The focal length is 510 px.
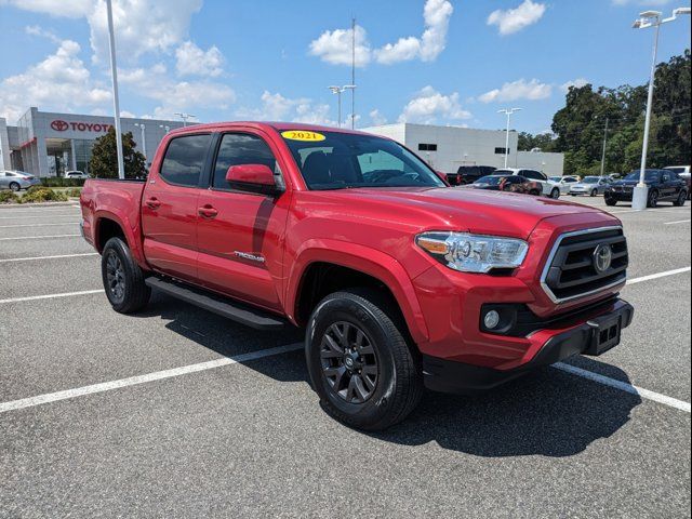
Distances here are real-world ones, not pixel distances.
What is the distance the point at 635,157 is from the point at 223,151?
35.2 meters

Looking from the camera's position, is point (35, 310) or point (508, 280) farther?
point (35, 310)

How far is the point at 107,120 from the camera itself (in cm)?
5594

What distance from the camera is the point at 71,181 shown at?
45906 mm

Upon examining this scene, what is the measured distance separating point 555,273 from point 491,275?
382 mm

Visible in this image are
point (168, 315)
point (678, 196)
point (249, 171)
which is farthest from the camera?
point (678, 196)

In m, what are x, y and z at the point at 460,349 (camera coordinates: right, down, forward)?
(0.61, 0.48, 2.70)

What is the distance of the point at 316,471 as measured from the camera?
2758 mm

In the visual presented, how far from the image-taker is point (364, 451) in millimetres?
2977

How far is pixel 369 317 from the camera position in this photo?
3014mm

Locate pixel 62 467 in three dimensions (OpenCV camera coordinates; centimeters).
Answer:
(-155, 113, 277)

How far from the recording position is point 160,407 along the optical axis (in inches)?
138

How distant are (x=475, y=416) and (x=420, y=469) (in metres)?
0.79

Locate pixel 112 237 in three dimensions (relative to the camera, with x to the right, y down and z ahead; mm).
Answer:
(-2748, -261, 5996)

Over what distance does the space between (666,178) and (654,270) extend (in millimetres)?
17444

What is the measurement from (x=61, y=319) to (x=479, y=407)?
453 centimetres

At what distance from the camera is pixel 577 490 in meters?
2.61

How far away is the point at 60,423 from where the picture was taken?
327cm

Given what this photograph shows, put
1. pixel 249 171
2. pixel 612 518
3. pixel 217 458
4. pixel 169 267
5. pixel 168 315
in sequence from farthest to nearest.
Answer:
pixel 168 315
pixel 169 267
pixel 249 171
pixel 217 458
pixel 612 518

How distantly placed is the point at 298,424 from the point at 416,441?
76 cm

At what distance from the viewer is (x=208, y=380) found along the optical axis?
3.96m

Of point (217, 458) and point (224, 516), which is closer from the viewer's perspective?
point (224, 516)

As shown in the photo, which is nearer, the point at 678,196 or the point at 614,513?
the point at 614,513
